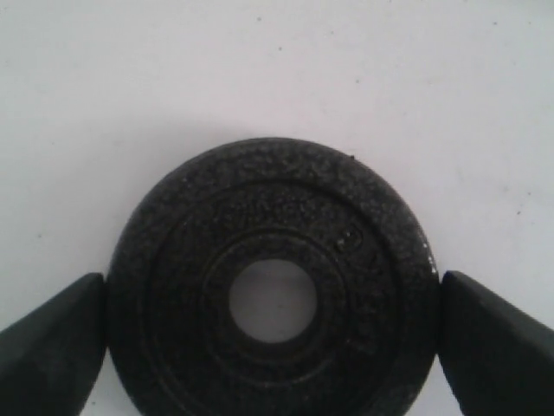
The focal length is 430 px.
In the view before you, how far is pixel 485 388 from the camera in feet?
0.310

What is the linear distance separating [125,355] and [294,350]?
4.1 centimetres

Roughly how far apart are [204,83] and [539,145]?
0.095 m

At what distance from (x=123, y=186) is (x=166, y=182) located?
0.070 feet

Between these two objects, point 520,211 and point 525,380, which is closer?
point 525,380

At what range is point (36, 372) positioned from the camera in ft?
0.278

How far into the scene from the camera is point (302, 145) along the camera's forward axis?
10.6cm

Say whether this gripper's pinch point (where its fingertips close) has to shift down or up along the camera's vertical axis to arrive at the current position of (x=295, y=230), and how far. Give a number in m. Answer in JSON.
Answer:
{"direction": "up", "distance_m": 0.021}

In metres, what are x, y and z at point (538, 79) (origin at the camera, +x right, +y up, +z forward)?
(0.073, 0.031, 0.120)

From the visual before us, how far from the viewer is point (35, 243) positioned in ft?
0.395

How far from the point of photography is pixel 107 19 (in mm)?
122

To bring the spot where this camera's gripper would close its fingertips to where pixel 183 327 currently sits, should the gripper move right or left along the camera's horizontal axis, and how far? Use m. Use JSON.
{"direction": "left", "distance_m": 0.022}

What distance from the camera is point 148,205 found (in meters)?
0.105

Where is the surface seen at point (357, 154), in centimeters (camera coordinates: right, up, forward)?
(2.3, 1.0, 12.1)

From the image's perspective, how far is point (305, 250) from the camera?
0.351 ft

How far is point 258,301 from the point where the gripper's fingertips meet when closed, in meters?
0.004

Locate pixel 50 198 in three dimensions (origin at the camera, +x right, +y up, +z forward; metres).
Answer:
(-0.063, -0.003, 0.121)

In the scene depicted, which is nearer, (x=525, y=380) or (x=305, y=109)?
(x=525, y=380)

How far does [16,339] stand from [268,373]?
2.18 inches

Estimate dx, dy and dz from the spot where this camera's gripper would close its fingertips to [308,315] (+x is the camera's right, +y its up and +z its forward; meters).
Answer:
(0.010, -0.003, -0.001)

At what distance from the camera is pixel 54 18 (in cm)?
12.2

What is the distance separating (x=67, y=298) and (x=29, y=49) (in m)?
0.072

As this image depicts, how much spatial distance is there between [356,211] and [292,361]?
0.132ft

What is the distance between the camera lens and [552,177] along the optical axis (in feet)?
0.393
